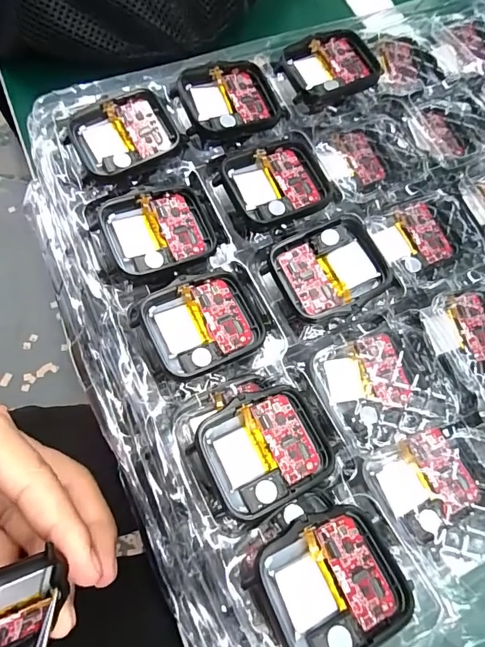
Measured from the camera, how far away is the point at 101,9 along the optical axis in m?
0.28

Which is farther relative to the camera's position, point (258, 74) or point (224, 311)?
point (258, 74)

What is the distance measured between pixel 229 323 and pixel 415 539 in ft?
0.34

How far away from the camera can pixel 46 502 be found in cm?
17.1

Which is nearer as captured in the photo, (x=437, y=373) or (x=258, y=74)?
(x=437, y=373)

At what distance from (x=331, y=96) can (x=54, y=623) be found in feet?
0.87

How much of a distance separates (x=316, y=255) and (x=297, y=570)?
0.382 feet

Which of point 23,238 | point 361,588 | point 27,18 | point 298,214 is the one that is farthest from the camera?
point 23,238

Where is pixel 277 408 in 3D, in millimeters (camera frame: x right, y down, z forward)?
(13, 32, 158)

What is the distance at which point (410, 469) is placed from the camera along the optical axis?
16.4 cm

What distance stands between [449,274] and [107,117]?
0.17 m

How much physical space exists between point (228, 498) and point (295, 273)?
0.09m

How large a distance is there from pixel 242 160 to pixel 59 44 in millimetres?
200

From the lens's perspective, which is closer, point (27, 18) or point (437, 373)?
point (437, 373)

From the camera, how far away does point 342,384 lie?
0.568ft

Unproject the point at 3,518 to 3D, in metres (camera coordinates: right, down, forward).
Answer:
(-0.113, 0.092, 0.201)

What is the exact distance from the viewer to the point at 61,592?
0.556 ft

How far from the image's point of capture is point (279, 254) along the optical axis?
17.8 cm

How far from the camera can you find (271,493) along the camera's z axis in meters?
0.14

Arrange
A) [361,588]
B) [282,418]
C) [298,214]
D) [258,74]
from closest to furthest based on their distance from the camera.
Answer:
1. [361,588]
2. [282,418]
3. [298,214]
4. [258,74]

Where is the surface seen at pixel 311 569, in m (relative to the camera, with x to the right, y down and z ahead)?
(0.022, 0.078, 0.135)

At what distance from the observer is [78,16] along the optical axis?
28.2 centimetres

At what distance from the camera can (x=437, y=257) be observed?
199 millimetres
